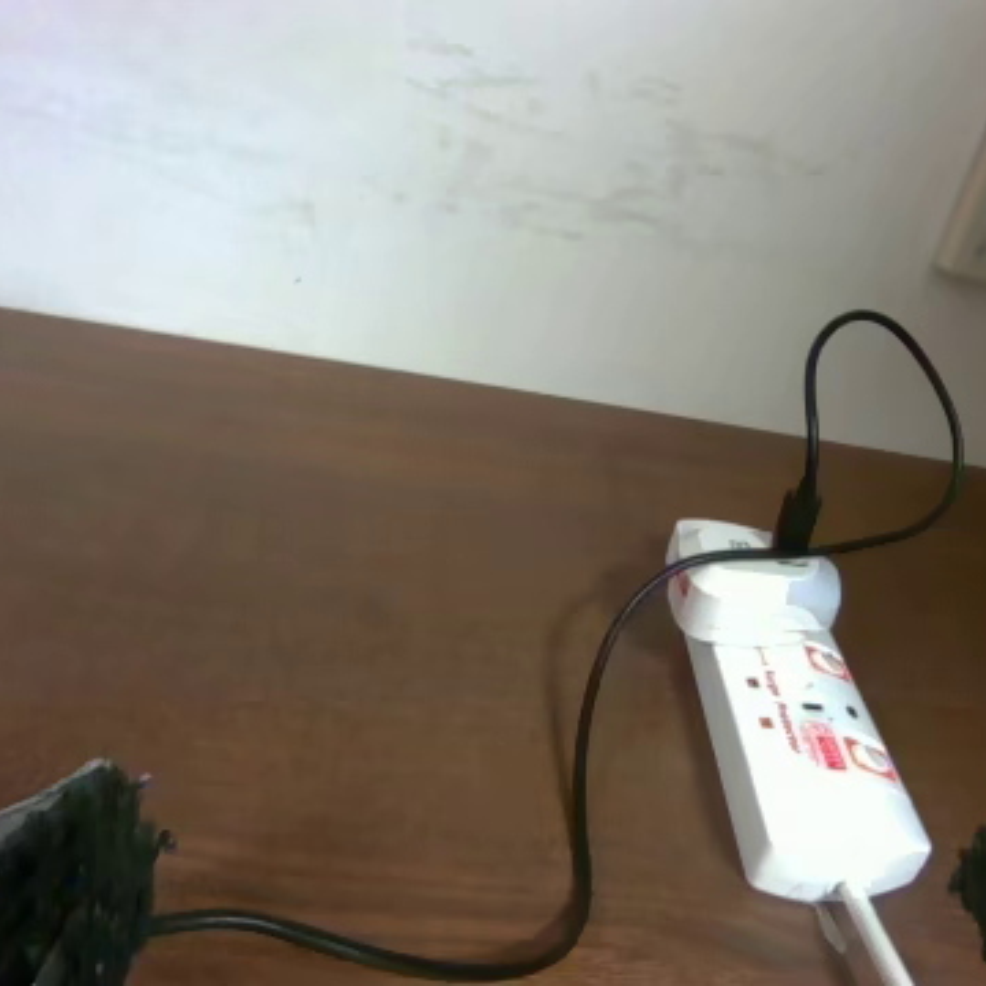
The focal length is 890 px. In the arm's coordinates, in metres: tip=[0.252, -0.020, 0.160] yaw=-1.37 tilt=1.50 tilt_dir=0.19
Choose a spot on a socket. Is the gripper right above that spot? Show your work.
Socket: at (803, 746)
Going straight down, the gripper lands: below the picture
Offset right in the picture ≈ 0.115 m
Offset up in the picture ≈ 0.179 m
Picture right, in the arm's axes = (cos(yaw), sin(yaw)) = (cos(-1.37), sin(-1.37)) = (0.199, -0.980)
Picture up, in the arm's axes = (-sin(yaw), cos(yaw)) = (0.980, 0.199)
Move = offset right × picture right + offset up × picture up = 0.115 × (0.199, -0.980) + 0.179 × (0.980, 0.199) = (0.198, -0.077) m
Target = tip + move = (0.252, -0.020) + (0.198, -0.077) = (0.450, -0.097) m
Distance to move = √(0.198² + (-0.077)²) = 0.212 m
Lined up (within 0.02 m)? 0.212 ≥ 0.02, so no
